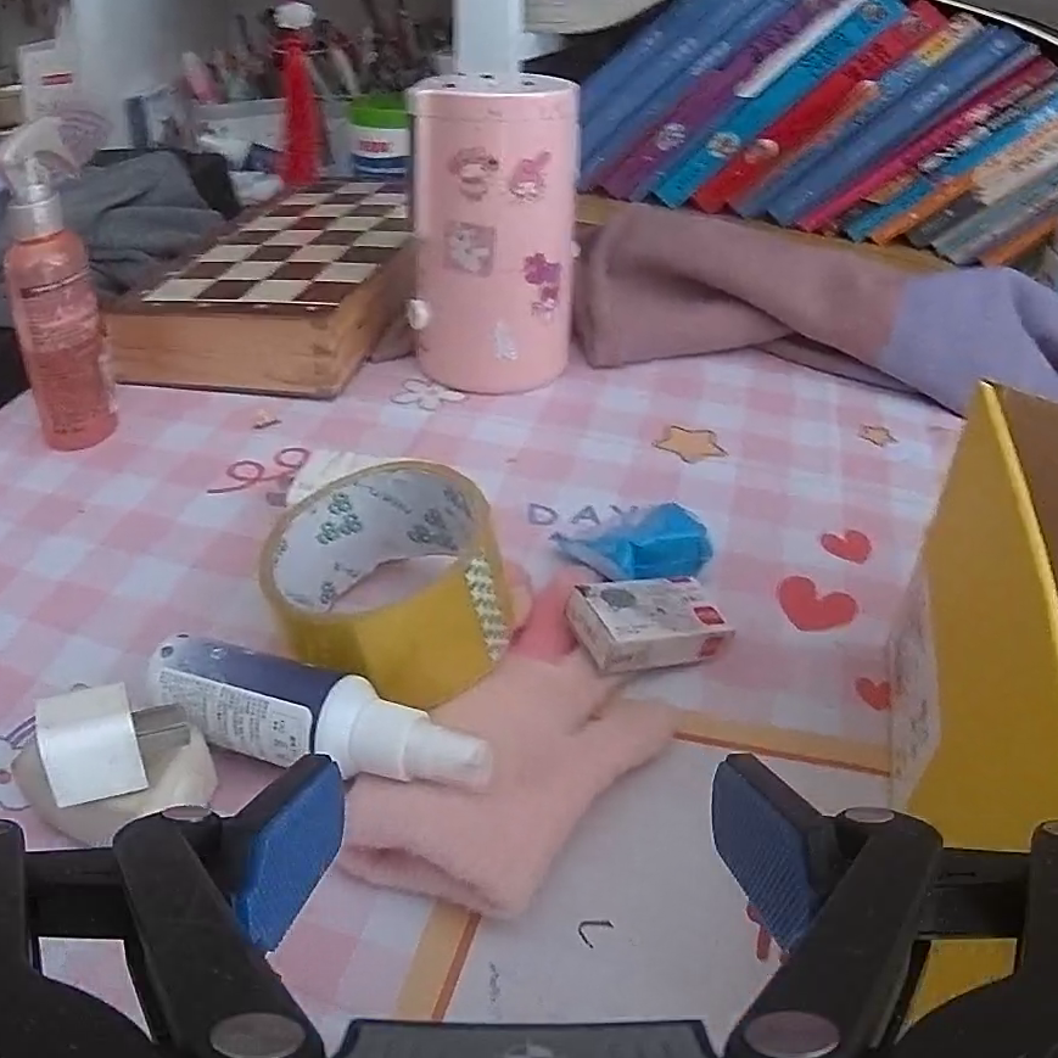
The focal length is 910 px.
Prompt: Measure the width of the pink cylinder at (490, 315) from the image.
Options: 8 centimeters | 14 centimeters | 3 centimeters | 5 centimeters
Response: 8 centimeters

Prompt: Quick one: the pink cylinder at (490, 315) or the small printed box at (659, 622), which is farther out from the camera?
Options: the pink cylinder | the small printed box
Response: the pink cylinder

